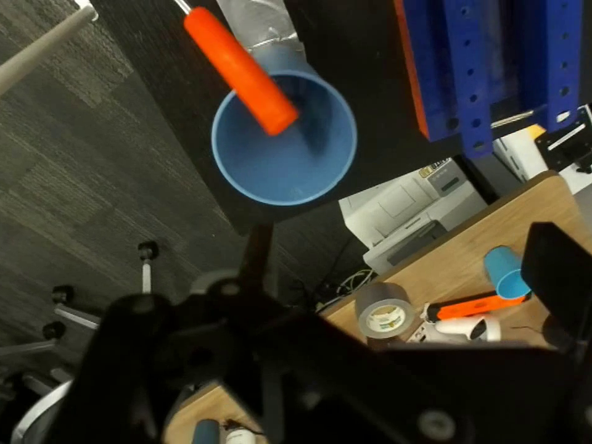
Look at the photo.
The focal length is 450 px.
### Please report how much more distance separates the camera from the point at (127, 81) than from the tape roll at (385, 311). Use a full sentence.
Seen from the camera, the point at (127, 81) lies further off than the tape roll at (385, 311) by about 0.433 m.

### Distance to the small cyan cup at (507, 271) exceeds distance to the point at (552, 121) by how much? Use a full sentence.
Relative to the camera, the small cyan cup at (507, 271) is deeper than the point at (552, 121) by 0.473 m.

### What distance is there between the tape roll at (385, 311) and the small cyan cup at (507, 271)? Use a full sentence.
The vector from the tape roll at (385, 311) to the small cyan cup at (507, 271) has a length of 0.251 m.

